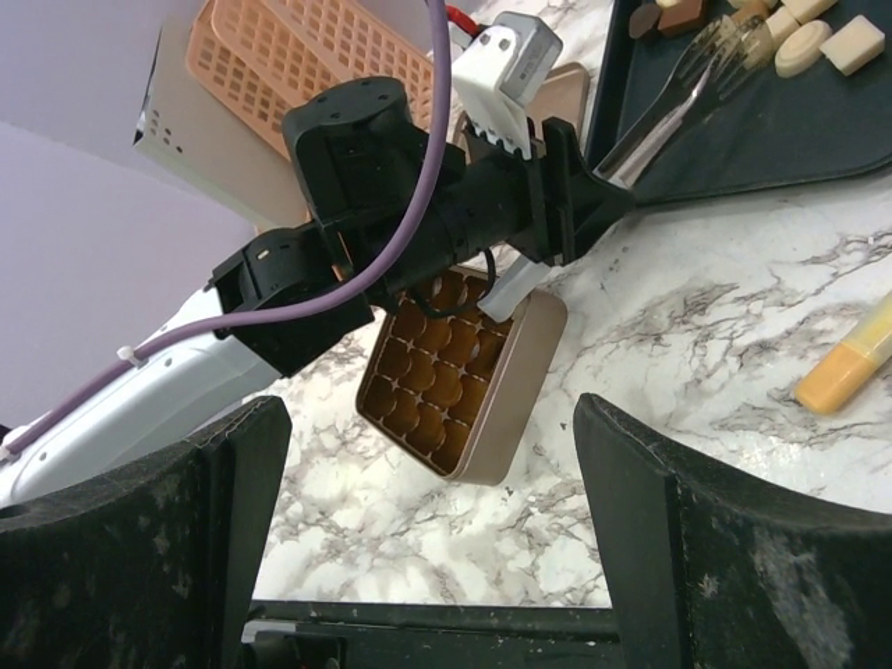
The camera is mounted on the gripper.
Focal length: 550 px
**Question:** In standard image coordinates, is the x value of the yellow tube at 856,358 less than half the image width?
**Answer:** no

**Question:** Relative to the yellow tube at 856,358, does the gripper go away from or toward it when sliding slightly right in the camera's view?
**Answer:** toward

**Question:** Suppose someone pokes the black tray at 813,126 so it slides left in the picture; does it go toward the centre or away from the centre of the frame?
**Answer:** toward the centre

